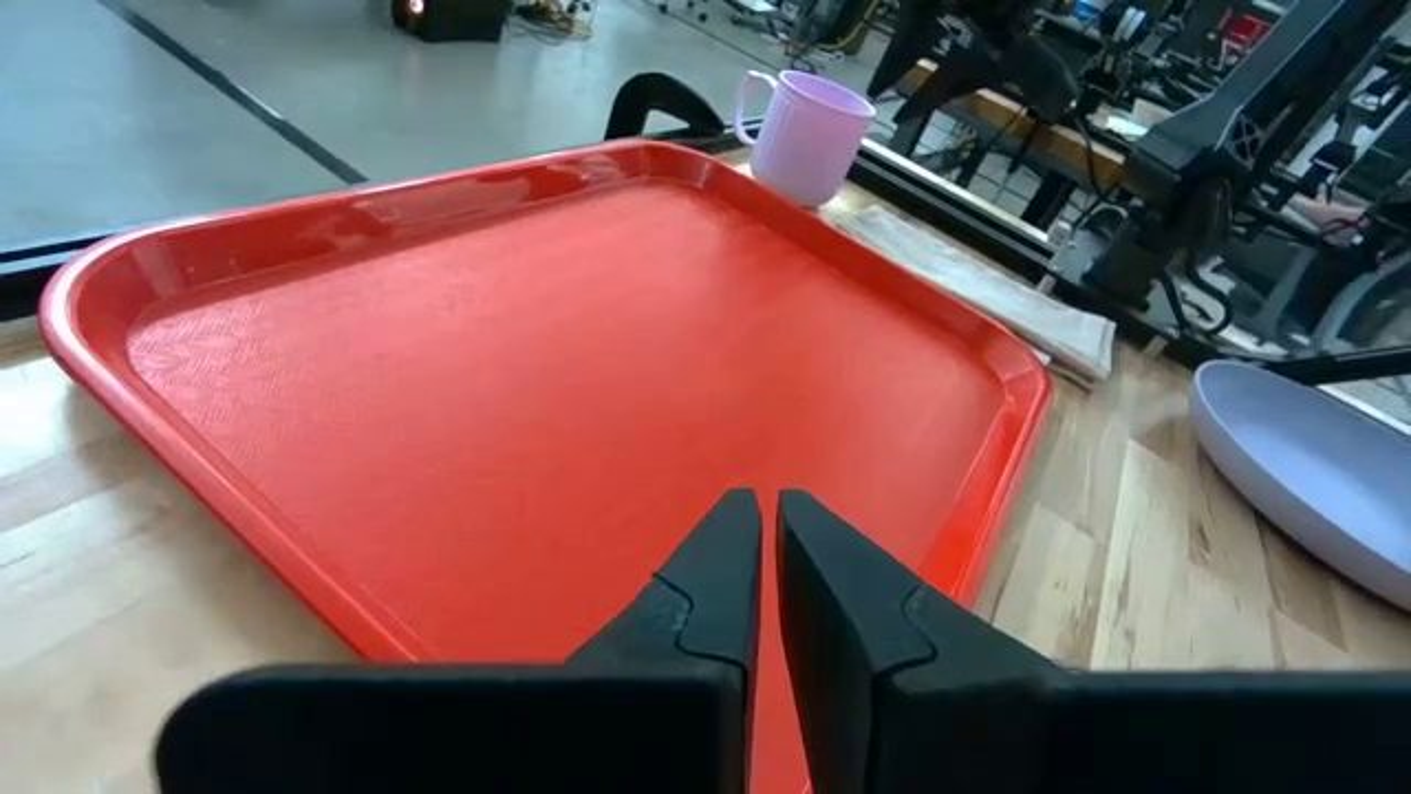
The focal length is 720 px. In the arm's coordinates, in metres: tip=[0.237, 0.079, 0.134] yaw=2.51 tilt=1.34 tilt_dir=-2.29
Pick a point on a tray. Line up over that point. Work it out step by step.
Tray: pixel (464, 371)
Going straight down, the gripper lands: below the image
Gap right in the image: about -0.087 m
Gap up in the image: about 0.198 m
Image right, in the arm's axes = (cos(yaw), sin(yaw)) = (cos(2.51), sin(2.51)) = (-0.807, 0.590)
Image up, in the arm's axes = (-sin(yaw), cos(yaw)) = (-0.590, -0.807)
Move = gap right * image right + gap up * image up = -0.087 * (-0.807, 0.590) + 0.198 * (-0.590, -0.807) = (-0.047, -0.211) m
Target = tip + move = (0.237, 0.079) + (-0.047, -0.211) = (0.190, -0.132) m
Length of the move = sqrt((-0.047)^2 + (-0.211)^2) = 0.216 m
Lined up before the move (within 0.02 m)? 0.216 >= 0.02, so no
